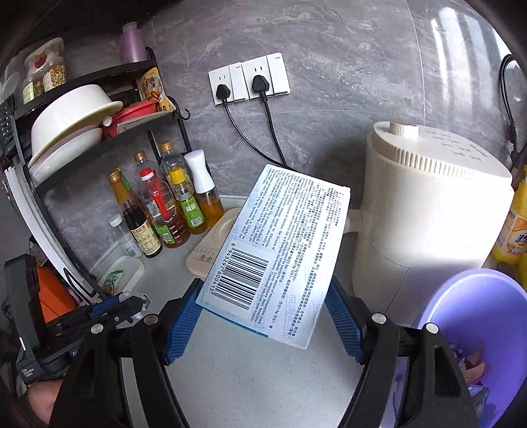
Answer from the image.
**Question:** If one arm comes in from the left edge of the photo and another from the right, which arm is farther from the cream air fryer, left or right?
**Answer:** Left.

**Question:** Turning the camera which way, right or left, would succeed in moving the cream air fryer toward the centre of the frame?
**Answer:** Right.

